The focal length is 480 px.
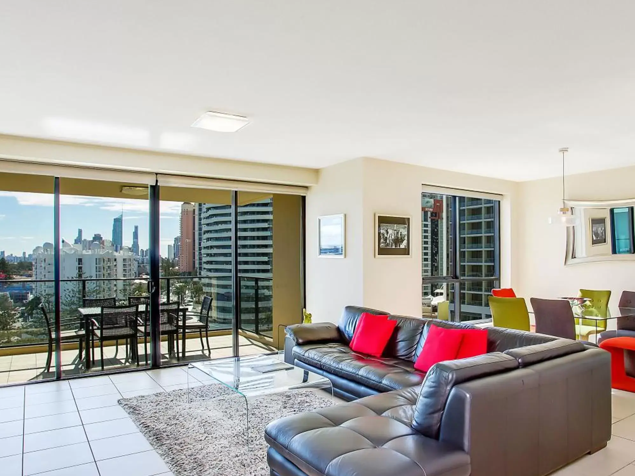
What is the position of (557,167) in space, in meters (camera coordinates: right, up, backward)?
(3.23, 0.94, -6.32)

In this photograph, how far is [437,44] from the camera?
2.76 metres

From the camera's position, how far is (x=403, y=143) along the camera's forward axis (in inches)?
201

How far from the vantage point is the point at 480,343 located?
3.68 metres

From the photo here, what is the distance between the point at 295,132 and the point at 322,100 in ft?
3.19

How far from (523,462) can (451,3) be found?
7.89ft

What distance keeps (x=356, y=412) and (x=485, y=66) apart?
7.55ft

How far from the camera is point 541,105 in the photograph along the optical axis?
379 cm

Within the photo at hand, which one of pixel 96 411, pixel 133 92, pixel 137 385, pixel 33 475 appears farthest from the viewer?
pixel 137 385

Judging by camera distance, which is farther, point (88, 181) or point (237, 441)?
point (88, 181)

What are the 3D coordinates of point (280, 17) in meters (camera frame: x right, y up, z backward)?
(-0.18, 1.12, -2.51)

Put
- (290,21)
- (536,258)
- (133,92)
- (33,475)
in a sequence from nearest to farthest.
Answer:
(290,21) → (33,475) → (133,92) → (536,258)

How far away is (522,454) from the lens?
2495 millimetres

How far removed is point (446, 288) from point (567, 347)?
421cm

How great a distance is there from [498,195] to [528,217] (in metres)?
0.60

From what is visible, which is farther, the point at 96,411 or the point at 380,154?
the point at 380,154

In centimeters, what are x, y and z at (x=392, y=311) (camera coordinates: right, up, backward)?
(95, -94, -596)

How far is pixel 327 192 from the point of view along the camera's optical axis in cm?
643

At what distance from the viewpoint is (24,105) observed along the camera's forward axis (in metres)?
3.90

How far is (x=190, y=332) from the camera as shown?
6236mm

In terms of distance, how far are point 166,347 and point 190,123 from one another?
305 centimetres

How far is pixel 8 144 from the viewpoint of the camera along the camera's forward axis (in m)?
4.88
